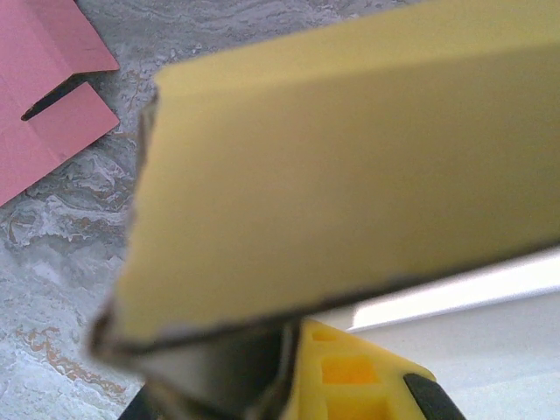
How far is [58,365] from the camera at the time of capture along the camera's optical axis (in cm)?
18.6

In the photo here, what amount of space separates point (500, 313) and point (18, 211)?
24.9cm

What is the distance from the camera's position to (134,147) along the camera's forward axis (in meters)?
0.175

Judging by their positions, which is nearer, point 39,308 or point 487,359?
point 487,359

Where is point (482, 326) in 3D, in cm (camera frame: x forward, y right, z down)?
(15.1, 8.8, 5.2)

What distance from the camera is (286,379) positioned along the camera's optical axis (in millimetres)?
61

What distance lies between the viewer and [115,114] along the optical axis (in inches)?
6.92

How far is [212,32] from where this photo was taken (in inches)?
6.55

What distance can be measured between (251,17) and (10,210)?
16.6cm

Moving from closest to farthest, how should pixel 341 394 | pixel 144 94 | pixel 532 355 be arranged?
pixel 341 394
pixel 532 355
pixel 144 94

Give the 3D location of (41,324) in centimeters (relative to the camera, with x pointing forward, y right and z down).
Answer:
(18.7, -13.4, 6.3)

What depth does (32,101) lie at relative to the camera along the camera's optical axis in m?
0.159

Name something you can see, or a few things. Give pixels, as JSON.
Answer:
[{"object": "box", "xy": [350, 166]}]

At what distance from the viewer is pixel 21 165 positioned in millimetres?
170

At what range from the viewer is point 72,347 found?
0.185 metres

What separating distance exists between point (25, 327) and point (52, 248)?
0.048m

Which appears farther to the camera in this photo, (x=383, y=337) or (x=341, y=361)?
(x=383, y=337)

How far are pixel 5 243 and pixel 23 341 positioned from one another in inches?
2.19
